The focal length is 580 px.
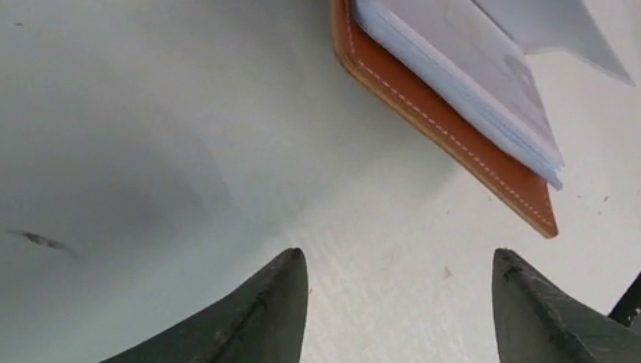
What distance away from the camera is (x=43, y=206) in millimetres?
141

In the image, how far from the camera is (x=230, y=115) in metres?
0.166

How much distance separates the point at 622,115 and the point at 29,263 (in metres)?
0.272

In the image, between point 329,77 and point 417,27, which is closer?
point 417,27

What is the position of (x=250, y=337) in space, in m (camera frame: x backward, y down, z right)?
(-0.093, 0.024, -0.011)

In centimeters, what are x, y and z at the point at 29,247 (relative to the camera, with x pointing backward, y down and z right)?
(-14.0, 1.5, -6.4)

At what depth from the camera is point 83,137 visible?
14.6cm

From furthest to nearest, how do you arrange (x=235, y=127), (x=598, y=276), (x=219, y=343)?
1. (x=598, y=276)
2. (x=235, y=127)
3. (x=219, y=343)

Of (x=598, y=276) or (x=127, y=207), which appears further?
(x=598, y=276)

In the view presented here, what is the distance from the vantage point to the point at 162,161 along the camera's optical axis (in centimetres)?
15.6

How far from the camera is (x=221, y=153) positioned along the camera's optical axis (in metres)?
0.165

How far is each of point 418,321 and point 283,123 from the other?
0.286 feet

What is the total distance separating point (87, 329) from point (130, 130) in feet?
0.160

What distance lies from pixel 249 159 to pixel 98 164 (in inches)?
1.56

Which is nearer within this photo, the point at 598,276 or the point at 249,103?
the point at 249,103

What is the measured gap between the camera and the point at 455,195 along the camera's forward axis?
0.709 feet

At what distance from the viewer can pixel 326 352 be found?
0.605 ft

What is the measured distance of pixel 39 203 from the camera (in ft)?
0.462

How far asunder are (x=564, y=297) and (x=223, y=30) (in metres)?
0.113

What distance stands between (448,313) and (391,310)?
0.029 metres

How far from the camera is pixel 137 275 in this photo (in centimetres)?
15.3

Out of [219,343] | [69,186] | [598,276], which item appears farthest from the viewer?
[598,276]

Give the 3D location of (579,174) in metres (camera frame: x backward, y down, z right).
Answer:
(-0.264, -0.004, 0.124)
